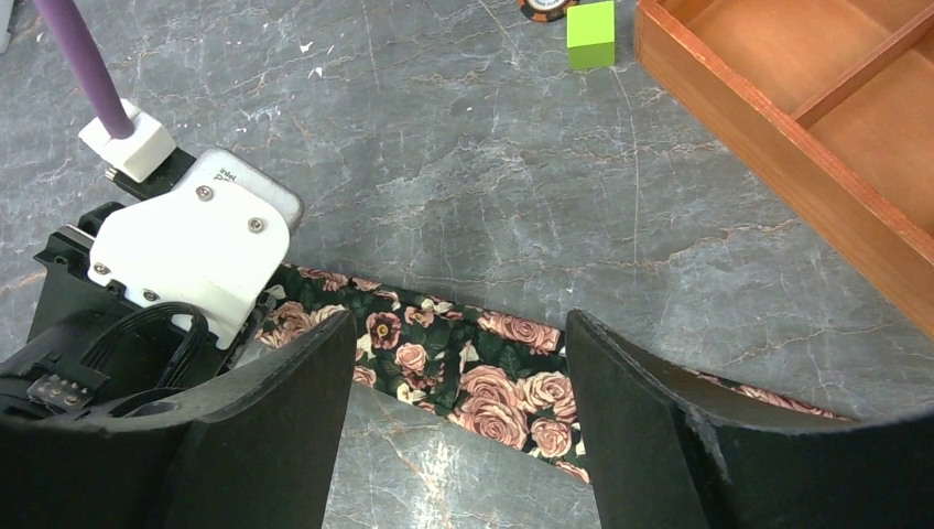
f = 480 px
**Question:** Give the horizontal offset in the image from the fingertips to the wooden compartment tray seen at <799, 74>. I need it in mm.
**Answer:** 171mm right.

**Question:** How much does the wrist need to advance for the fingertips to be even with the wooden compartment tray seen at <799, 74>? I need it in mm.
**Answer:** 144mm.

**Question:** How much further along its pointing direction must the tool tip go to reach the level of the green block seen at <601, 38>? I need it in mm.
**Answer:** 171mm.

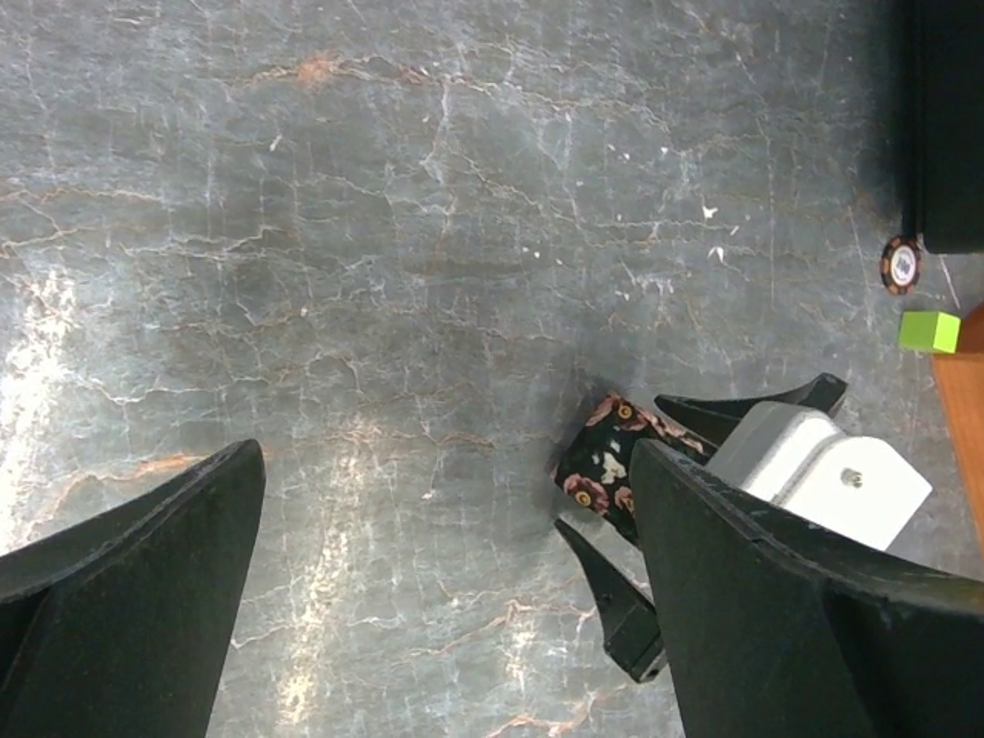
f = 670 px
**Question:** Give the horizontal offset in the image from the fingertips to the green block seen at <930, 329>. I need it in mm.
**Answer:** 324mm right.

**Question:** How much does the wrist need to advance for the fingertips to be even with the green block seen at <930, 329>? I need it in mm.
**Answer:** 221mm.

